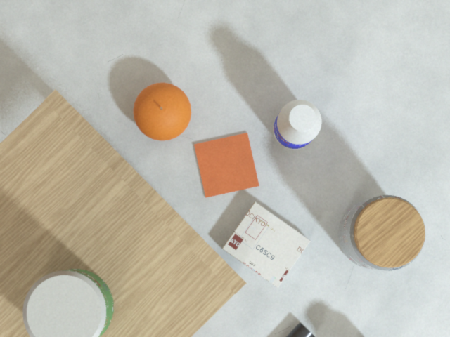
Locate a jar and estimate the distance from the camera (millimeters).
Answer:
[382,233], 1414 millimeters

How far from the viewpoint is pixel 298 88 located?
1.57 meters

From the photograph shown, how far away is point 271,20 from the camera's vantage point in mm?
1575

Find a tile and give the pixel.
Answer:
[226,165]

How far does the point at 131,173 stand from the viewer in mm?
1250

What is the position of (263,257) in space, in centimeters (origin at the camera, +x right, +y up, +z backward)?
(4.6, -10.6, -153.1)

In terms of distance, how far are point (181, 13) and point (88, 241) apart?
0.43 metres

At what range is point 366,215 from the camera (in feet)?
4.64

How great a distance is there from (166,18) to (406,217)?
1.296ft

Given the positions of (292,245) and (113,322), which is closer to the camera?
(113,322)

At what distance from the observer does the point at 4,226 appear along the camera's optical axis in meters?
1.25

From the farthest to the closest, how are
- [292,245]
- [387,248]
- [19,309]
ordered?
[292,245] → [387,248] → [19,309]

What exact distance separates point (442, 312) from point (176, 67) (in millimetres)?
441

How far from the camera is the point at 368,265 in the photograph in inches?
56.78

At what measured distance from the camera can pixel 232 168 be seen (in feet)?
5.11

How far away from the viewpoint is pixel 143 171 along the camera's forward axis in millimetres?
1561

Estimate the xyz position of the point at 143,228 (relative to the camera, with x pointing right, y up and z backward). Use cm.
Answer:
(-7.9, -5.9, -124.8)

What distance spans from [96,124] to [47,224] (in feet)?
1.10

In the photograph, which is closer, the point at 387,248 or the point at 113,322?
the point at 113,322
